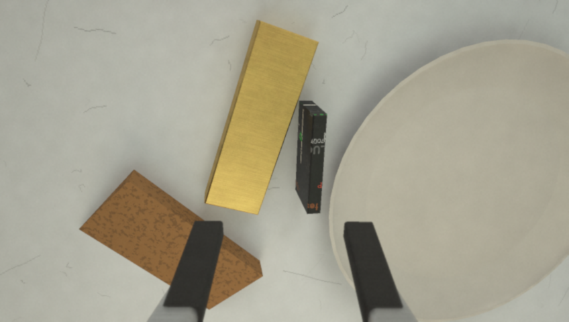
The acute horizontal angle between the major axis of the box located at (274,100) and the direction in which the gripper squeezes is 71 degrees.
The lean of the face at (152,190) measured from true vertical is 0 degrees.
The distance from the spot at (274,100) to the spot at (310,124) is 2.7 centimeters.
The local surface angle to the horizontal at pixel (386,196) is 0 degrees.
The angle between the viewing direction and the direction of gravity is 23 degrees.
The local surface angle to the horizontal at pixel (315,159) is 0 degrees.
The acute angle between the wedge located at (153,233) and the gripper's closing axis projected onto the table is 45 degrees.
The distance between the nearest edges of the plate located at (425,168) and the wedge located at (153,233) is 5.2 centimeters.
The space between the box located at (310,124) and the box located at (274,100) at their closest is 0.5 centimeters.
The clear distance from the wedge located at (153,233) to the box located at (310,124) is 5.8 centimeters.
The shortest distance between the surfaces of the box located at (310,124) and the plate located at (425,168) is 1.2 centimeters.
